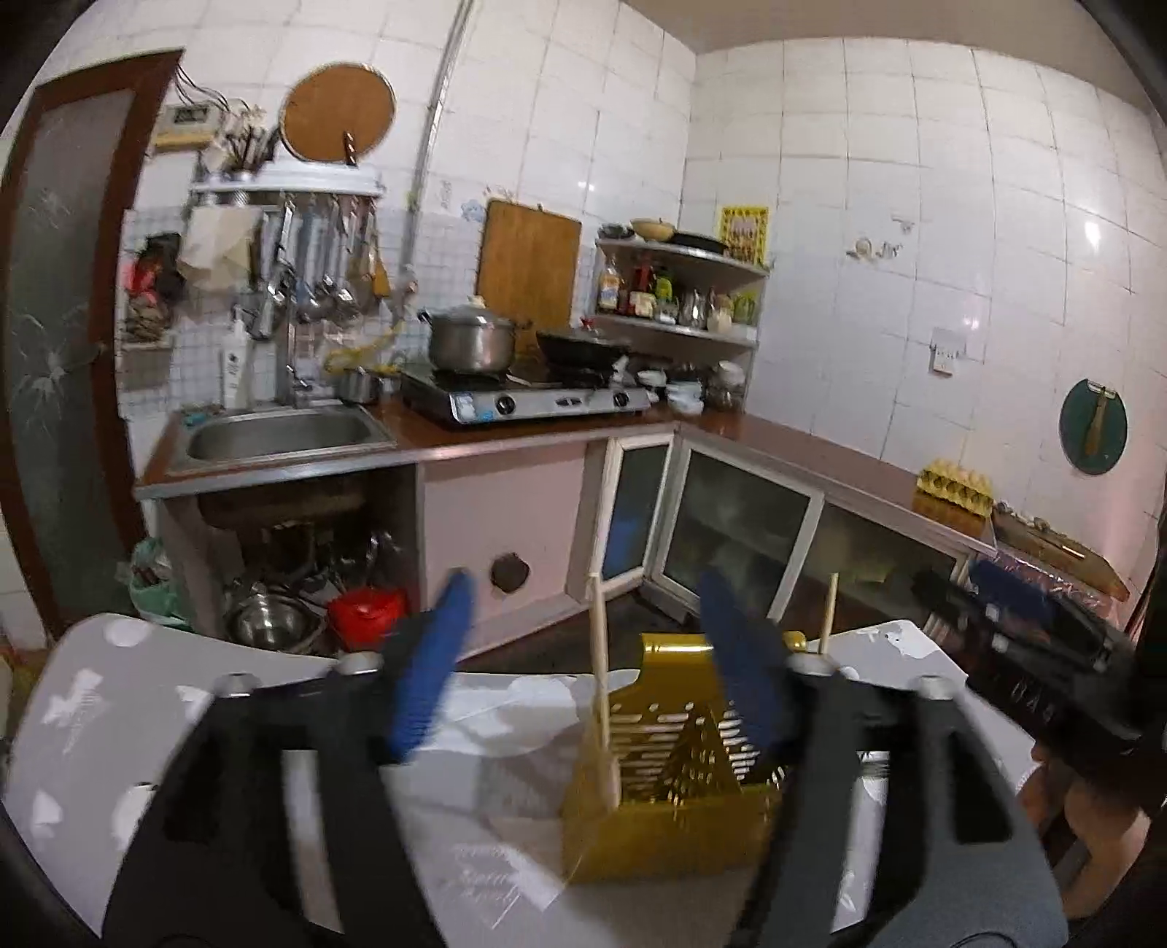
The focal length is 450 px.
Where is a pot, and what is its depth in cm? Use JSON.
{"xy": [472, 340], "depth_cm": 111.6}
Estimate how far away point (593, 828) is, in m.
0.167
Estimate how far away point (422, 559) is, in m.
1.020
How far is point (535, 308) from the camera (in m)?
1.630
